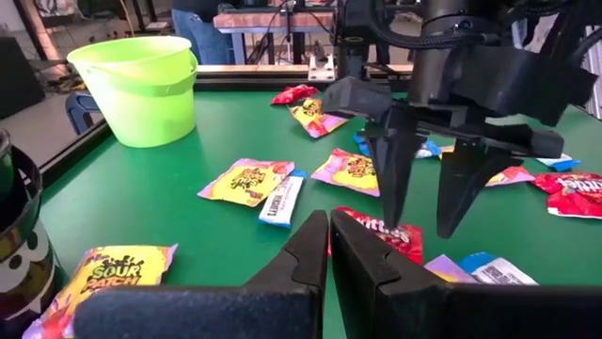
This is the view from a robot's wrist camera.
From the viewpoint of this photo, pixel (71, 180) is 34.9 cm away.
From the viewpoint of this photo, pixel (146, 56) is 44.4 cm away.
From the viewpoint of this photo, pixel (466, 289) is 3.5 cm away.
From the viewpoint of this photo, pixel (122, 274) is 22.9 cm away.
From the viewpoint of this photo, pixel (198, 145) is 40.9 cm away.
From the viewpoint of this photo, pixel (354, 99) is 18.8 cm away.
